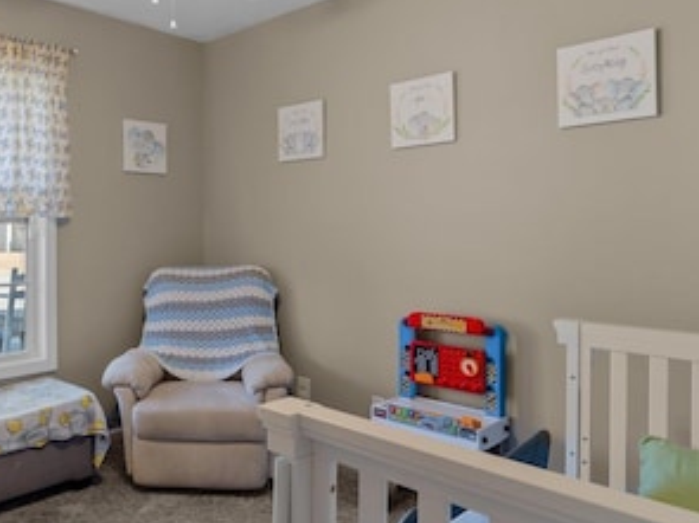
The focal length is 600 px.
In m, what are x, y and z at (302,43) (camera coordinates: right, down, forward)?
(-0.29, -1.23, 3.35)

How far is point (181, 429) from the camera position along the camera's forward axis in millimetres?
2698

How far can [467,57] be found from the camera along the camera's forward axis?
9.35 feet

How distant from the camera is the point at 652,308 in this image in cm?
253

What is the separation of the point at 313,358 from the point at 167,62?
6.64 feet

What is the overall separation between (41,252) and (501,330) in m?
2.29

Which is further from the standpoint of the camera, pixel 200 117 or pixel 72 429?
pixel 200 117

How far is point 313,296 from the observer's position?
3.43 meters

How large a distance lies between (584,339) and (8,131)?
2682 millimetres

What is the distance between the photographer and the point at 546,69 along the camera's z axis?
268 centimetres

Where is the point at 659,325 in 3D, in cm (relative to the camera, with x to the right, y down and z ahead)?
(105, 22, 253)

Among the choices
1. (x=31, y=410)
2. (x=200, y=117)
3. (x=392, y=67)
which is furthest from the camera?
(x=200, y=117)

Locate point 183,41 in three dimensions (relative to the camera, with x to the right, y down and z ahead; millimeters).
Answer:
(-1076, -1428, 3678)

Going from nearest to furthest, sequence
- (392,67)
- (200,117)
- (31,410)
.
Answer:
(31,410) → (392,67) → (200,117)

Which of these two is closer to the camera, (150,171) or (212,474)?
(212,474)

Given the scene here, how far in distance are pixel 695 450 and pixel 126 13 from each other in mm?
3159

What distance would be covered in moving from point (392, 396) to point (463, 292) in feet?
2.17

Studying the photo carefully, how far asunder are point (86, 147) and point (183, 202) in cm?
78

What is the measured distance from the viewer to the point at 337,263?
10.9 feet

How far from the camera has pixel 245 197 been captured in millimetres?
3668

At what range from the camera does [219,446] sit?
9.01ft

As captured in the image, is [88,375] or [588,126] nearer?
[588,126]

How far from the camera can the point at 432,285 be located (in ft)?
9.89
